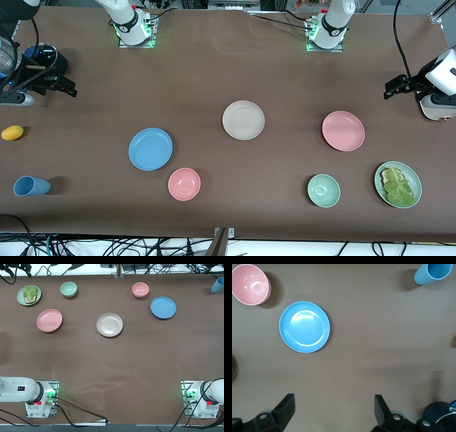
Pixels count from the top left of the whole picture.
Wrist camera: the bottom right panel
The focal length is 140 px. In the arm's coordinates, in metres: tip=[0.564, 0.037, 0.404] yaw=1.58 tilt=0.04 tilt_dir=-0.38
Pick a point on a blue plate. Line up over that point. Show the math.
Blue plate: pixel (304, 327)
Where the gripper would land: (342, 348)
Offset right in the image: about -0.152 m
Offset up in the image: about 0.087 m
Image right, in the arm's axes = (cos(yaw), sin(yaw)) = (cos(1.58), sin(1.58)) = (-0.009, 1.000)
Image up, in the arm's axes = (-sin(yaw), cos(yaw)) = (-1.000, -0.009)
Move = offset right * image right + offset up * image up = -0.152 * (-0.009, 1.000) + 0.087 * (-1.000, -0.009) = (-0.086, -0.153) m
Target = tip + move = (0.564, 0.037) + (-0.086, -0.153) = (0.478, -0.116) m
Length of the move = sqrt((-0.086)^2 + (-0.153)^2) = 0.176 m
Lined up before moving (within 0.02 m)? 0.176 >= 0.02, so no
